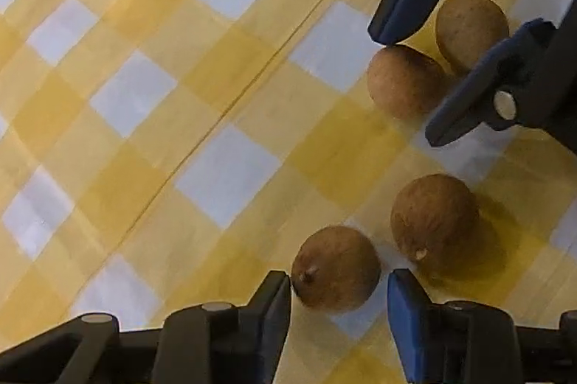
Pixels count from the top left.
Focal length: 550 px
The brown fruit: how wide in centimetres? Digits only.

2.5

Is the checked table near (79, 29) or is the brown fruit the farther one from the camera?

checked table

